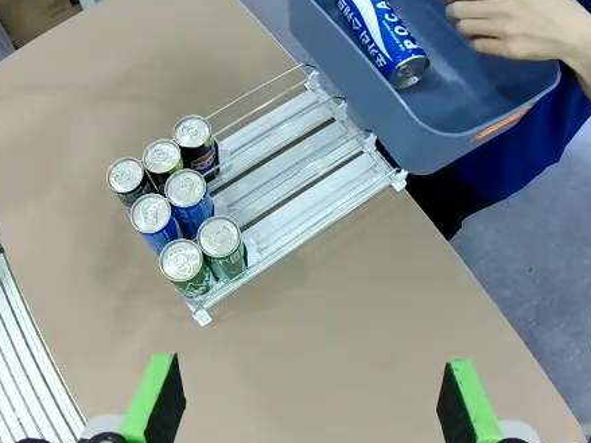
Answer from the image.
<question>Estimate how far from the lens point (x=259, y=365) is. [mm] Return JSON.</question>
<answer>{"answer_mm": 652}</answer>
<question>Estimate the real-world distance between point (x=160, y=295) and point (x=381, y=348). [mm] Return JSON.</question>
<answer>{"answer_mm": 325}</answer>
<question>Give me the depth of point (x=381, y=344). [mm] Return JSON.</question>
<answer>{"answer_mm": 665}</answer>
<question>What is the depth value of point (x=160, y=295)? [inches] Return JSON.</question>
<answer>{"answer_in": 26.9}</answer>
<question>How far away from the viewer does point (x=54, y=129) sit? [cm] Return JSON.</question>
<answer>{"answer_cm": 78.2}</answer>
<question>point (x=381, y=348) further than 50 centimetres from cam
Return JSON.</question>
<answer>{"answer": true}</answer>
